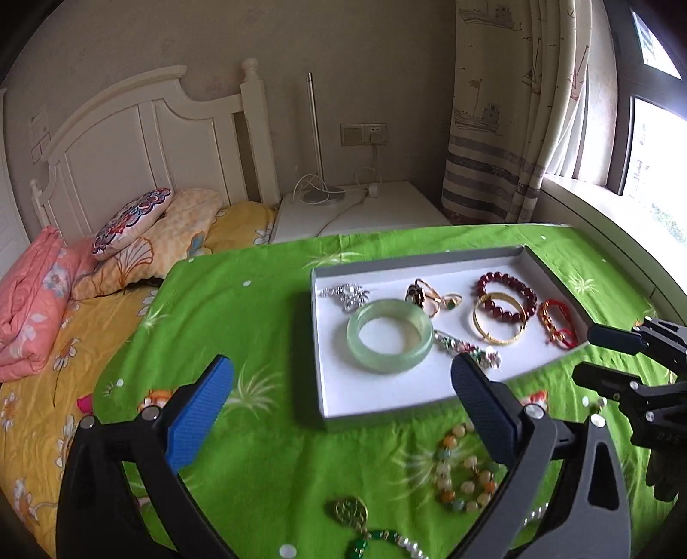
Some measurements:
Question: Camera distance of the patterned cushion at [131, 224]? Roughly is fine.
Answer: 604 mm

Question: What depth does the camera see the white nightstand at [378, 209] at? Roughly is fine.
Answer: 800 mm

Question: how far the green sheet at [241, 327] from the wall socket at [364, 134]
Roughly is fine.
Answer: 888 mm

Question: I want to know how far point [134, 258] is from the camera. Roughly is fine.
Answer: 594 mm

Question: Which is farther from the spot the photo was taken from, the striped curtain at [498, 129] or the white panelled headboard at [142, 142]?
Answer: The white panelled headboard

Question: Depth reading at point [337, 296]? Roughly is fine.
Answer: 286 mm

